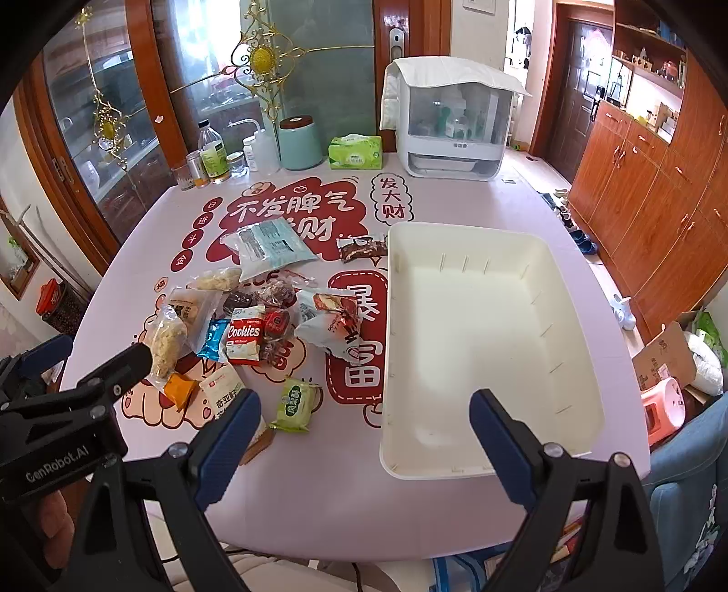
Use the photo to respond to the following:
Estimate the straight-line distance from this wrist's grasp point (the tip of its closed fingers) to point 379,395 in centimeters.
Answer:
19.7

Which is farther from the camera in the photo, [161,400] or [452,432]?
[161,400]

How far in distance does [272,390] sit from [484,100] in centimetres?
66.5

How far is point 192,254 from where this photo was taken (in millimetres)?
479

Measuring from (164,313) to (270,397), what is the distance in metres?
0.189

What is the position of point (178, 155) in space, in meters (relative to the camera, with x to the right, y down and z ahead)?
(-0.577, -0.487, 0.612)

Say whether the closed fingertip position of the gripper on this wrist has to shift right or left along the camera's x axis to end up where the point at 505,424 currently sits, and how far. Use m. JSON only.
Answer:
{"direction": "right", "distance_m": 0.048}

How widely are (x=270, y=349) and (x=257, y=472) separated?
0.155m

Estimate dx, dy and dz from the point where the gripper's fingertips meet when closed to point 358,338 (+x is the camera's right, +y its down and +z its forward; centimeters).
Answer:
(-0.9, -0.7, 20.7)

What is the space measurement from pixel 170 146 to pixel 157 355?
2.328ft

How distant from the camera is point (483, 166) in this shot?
1.824 feet

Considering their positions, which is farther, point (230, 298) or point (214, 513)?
point (230, 298)

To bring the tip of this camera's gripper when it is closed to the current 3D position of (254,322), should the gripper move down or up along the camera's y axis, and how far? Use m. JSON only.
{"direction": "up", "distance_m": 0.026}

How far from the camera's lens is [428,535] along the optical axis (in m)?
0.221

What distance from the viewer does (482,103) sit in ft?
1.397

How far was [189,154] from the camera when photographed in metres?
0.580

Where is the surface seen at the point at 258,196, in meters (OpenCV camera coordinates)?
(-0.249, -0.274, 0.578)

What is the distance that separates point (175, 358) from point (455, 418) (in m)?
0.368

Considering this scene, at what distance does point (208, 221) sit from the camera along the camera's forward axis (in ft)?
1.776

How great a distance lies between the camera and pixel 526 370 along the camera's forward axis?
31.9cm

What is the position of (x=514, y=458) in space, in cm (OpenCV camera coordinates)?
(4.8, 4.6, 7.0)

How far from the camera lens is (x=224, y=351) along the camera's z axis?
1.106 ft

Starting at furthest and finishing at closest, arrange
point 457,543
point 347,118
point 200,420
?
point 347,118, point 200,420, point 457,543

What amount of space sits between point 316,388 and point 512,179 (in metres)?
0.697

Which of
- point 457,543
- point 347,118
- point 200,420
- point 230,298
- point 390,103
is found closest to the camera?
point 457,543

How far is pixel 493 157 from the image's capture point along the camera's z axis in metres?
0.514

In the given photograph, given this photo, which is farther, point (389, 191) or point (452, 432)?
point (389, 191)
